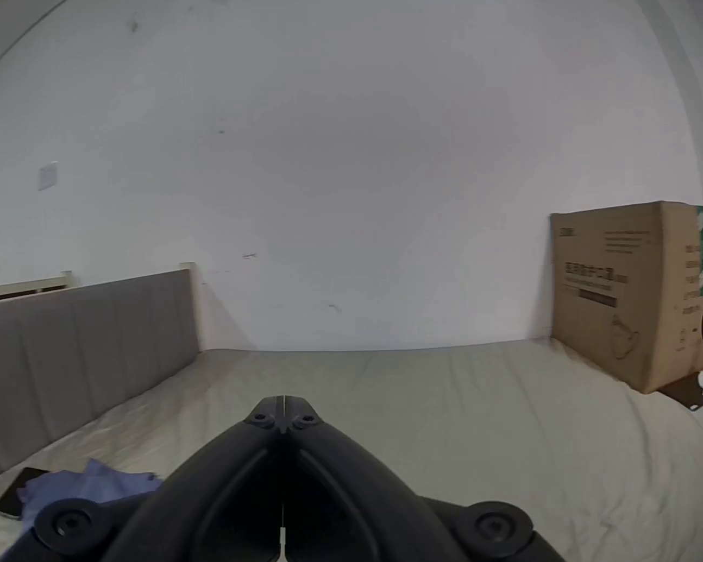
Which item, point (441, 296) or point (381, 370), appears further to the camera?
point (441, 296)

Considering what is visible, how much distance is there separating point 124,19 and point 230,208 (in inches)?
58.77

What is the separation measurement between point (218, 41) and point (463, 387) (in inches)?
67.05

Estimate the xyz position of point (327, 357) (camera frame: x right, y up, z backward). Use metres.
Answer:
(-0.082, -0.285, -1.126)

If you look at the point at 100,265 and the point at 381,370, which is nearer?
the point at 381,370

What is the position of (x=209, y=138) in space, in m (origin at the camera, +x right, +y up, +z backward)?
(-0.584, 0.615, -1.126)

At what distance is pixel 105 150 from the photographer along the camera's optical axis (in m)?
1.13

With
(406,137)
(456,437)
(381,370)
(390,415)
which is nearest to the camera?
(456,437)

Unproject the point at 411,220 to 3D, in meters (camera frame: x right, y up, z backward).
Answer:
(0.233, 0.227, -1.155)

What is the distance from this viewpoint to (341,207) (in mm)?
1157

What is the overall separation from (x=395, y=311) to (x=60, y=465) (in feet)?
3.78

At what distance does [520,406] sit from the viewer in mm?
677

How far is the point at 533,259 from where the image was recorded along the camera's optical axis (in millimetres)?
1158

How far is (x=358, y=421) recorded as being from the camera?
2.253ft

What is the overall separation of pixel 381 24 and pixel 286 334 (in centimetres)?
140.7

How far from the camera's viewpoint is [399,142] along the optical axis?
3.664ft

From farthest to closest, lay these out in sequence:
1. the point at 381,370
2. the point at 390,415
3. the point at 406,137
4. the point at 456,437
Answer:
the point at 406,137 > the point at 381,370 > the point at 390,415 > the point at 456,437

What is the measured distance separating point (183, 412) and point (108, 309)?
35.6cm

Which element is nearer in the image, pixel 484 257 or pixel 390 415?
pixel 390 415

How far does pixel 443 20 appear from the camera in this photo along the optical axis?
1027 millimetres

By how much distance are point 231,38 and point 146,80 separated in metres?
0.49

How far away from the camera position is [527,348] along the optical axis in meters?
1.06

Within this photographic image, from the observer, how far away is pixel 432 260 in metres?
1.17
